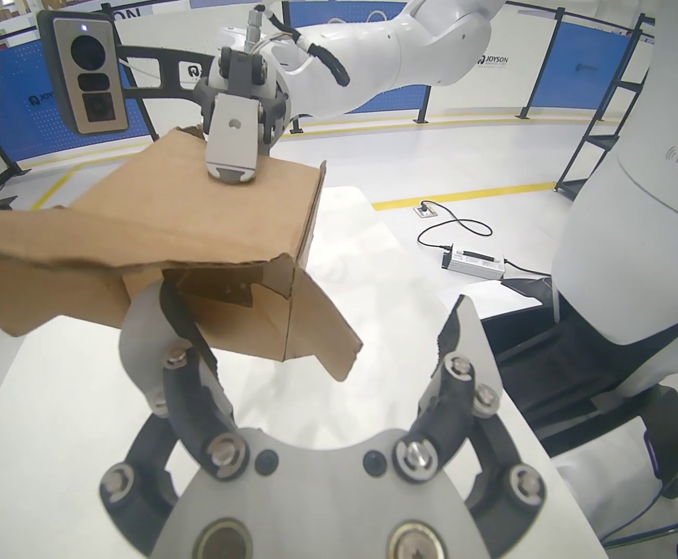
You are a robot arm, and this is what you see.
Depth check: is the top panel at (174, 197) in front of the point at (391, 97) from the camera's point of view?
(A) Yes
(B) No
A
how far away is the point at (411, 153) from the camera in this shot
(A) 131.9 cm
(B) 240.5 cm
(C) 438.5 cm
B
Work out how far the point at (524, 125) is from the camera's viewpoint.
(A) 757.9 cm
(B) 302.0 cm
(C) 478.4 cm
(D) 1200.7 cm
B
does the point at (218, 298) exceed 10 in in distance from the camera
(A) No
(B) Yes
A
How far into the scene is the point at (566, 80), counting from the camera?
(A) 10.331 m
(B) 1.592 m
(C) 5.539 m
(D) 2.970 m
D
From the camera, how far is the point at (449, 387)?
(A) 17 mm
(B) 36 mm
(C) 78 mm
C
